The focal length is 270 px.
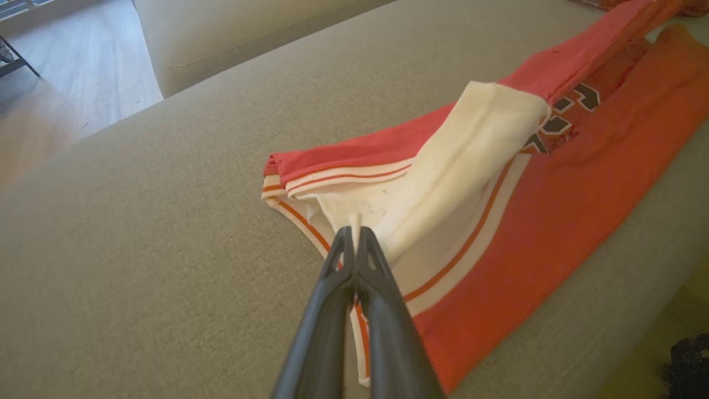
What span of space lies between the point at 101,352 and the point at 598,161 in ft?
1.191

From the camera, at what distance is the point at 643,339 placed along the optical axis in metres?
0.163

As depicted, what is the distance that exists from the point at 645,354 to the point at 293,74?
0.384 metres

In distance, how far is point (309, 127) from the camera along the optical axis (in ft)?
0.814

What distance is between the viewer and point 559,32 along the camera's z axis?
29.5 cm

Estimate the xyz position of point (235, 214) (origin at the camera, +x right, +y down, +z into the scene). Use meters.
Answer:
(-0.091, 0.002, 0.204)

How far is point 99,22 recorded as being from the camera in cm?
190.0

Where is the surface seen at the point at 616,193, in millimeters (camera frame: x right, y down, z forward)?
(185, -13, 184)

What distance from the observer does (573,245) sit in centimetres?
17.0

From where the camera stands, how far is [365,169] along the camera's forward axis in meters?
0.176

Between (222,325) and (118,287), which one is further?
(118,287)

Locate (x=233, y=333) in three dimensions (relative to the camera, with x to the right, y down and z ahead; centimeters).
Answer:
(-7.3, 7.3, 16.0)

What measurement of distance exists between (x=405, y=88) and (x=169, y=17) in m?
0.659

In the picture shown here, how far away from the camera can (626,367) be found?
0.514 ft

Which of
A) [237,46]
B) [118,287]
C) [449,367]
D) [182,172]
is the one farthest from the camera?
[237,46]

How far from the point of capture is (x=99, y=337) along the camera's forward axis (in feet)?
0.544

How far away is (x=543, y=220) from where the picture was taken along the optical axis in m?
0.176

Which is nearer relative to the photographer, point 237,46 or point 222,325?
point 222,325

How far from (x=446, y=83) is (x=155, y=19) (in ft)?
2.462

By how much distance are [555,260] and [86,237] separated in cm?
35.0

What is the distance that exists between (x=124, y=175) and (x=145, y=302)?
14.7cm

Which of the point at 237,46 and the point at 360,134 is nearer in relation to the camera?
the point at 360,134

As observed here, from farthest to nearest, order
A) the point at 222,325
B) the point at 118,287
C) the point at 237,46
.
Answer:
1. the point at 237,46
2. the point at 118,287
3. the point at 222,325
